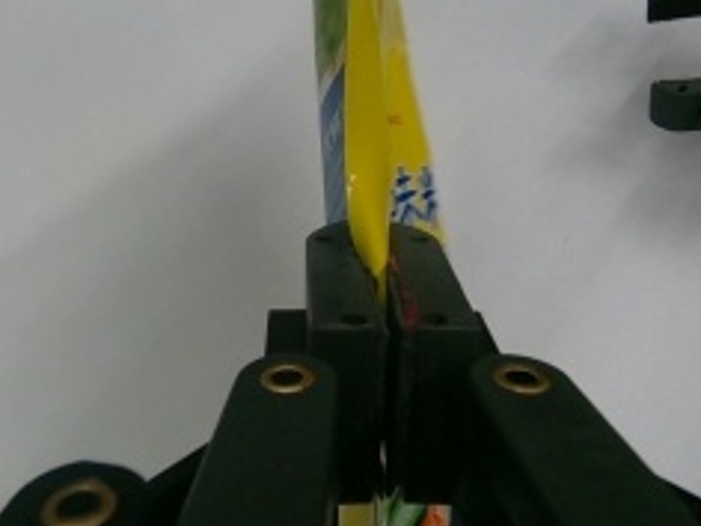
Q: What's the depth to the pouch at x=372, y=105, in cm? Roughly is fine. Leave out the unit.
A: 10
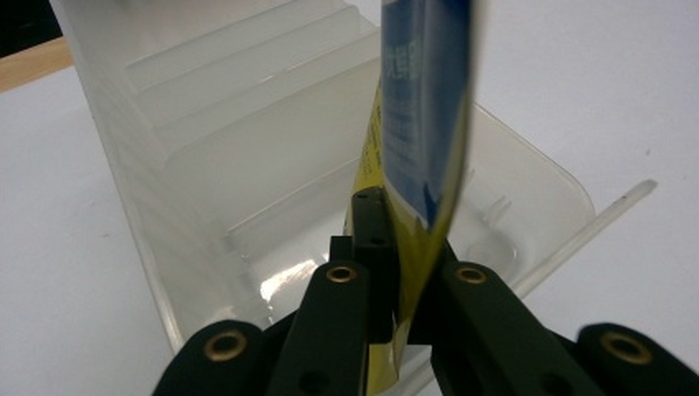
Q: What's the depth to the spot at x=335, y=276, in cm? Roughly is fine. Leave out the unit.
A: 7
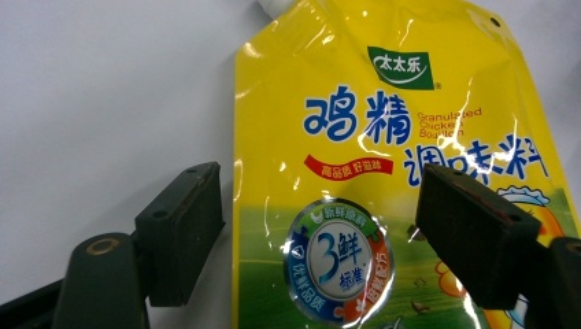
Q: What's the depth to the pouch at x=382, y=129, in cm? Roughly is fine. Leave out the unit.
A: 12
